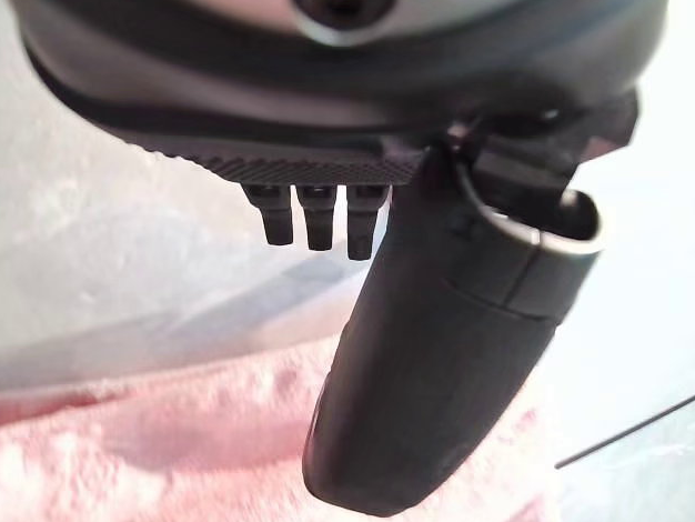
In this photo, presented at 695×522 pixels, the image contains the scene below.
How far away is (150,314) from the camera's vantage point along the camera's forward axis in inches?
8.77

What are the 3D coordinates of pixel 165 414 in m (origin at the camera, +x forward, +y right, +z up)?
(0.184, -0.100, -0.085)

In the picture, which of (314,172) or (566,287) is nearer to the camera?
(566,287)

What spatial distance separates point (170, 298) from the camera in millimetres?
226

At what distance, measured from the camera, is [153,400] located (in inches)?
7.36

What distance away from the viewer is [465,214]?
5.6 cm

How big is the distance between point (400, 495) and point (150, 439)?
15.9 cm

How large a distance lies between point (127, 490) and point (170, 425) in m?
0.036

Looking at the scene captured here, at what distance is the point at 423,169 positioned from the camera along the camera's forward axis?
0.200 feet

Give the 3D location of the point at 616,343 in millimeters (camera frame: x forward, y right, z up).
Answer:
(312, 254, -78)

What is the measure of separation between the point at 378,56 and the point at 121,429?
221 mm

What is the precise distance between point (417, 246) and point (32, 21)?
0.216 feet

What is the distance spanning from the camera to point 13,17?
0.203 m

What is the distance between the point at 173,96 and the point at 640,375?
1.419 feet

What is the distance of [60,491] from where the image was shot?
169 mm

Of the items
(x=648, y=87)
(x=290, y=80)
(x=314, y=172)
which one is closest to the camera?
(x=290, y=80)

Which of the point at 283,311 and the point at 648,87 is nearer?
the point at 283,311

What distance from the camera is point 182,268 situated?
0.227m

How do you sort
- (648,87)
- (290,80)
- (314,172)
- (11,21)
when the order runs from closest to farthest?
(290,80)
(314,172)
(11,21)
(648,87)

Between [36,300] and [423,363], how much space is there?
0.252 metres

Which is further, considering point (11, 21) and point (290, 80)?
point (11, 21)

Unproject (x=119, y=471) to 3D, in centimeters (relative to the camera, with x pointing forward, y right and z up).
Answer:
(17.5, -12.1, -11.1)

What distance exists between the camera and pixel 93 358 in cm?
21.6
